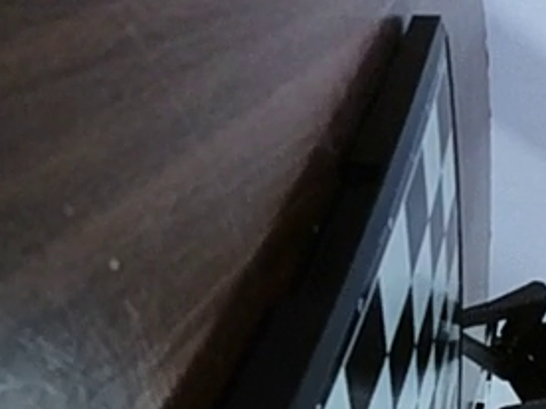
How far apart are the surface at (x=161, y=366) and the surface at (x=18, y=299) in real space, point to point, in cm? 3.7cm
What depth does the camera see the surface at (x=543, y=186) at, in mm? 699mm
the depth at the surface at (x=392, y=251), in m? 0.190m
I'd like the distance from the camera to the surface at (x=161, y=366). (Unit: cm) 10.7cm
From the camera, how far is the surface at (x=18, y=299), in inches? 3.0in
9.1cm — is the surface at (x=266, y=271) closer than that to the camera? no
